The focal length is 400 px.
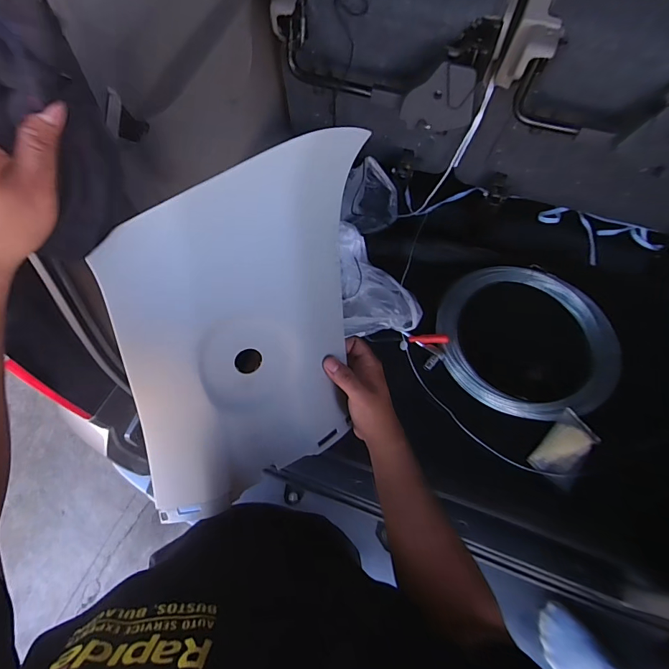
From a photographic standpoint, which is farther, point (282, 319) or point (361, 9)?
point (361, 9)

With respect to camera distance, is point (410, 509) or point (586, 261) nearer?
point (410, 509)

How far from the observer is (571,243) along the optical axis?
1305 millimetres

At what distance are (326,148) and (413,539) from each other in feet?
1.41

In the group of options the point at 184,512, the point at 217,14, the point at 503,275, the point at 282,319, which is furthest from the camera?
the point at 503,275

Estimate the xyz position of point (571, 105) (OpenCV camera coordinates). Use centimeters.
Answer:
(47.0, -46.3, 86.1)

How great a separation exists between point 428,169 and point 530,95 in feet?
1.06

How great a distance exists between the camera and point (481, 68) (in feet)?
2.73

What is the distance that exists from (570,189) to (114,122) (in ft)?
3.73

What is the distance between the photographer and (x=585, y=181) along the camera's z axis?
3.578 feet

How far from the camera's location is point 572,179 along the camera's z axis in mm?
1104

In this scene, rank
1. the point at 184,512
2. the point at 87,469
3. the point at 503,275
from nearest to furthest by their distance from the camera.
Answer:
the point at 184,512 → the point at 503,275 → the point at 87,469

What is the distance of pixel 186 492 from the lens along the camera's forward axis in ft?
1.44

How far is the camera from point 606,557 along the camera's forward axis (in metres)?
0.94

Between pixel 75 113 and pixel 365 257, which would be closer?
pixel 75 113

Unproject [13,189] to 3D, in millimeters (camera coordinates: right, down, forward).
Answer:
(-204, -92, 231)

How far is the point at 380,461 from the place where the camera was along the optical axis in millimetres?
490

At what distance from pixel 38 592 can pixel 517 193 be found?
2020 millimetres

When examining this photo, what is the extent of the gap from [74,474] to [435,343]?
1415 mm

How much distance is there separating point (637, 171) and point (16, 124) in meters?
1.08

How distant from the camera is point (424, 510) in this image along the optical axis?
0.47m

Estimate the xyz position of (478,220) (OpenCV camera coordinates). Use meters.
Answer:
(0.387, -0.314, 1.152)

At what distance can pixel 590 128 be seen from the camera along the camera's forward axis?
2.834ft
